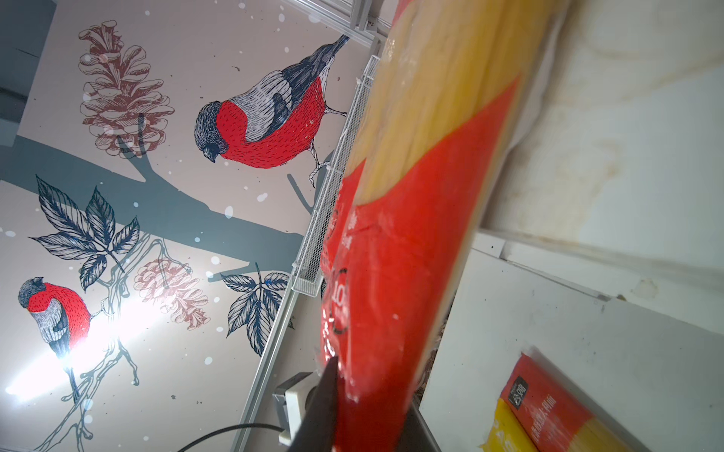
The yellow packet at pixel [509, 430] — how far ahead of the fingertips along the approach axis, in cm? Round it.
13 centimeters

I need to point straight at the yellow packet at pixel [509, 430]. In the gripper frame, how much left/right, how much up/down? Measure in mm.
209 millimeters to the right, 315 millimeters down

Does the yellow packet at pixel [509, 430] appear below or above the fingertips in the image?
below

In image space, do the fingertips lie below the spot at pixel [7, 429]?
no

